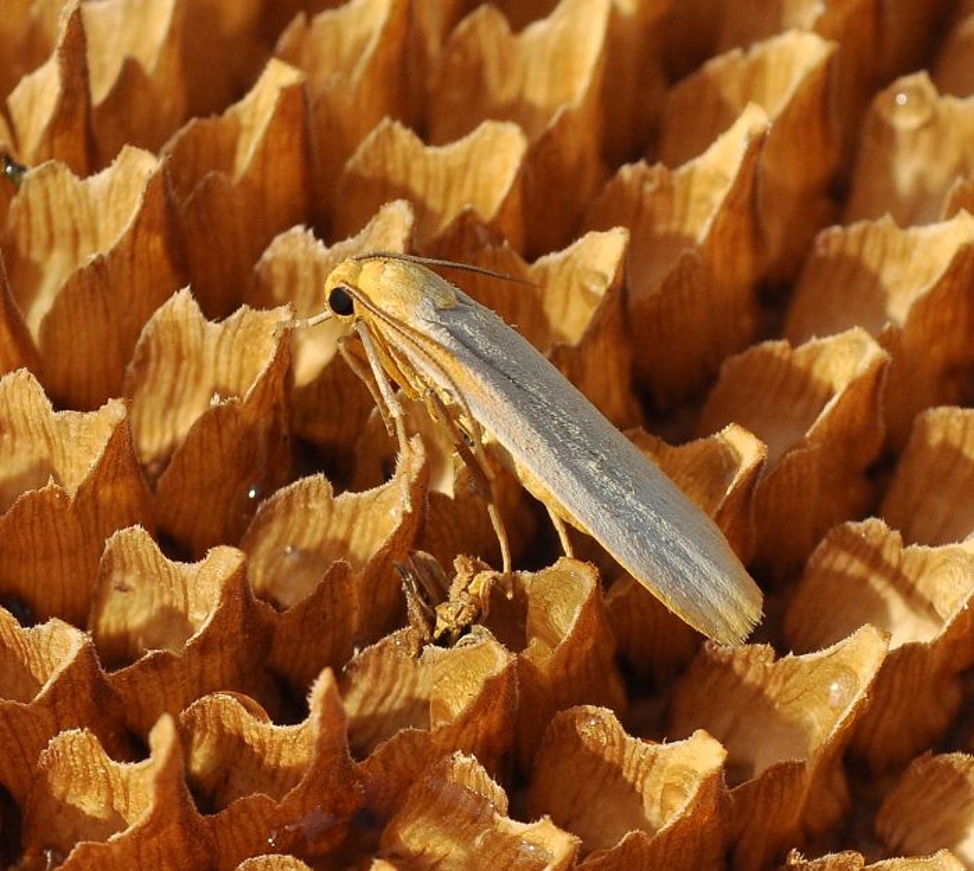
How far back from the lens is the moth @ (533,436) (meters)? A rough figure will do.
approx. 0.07 metres
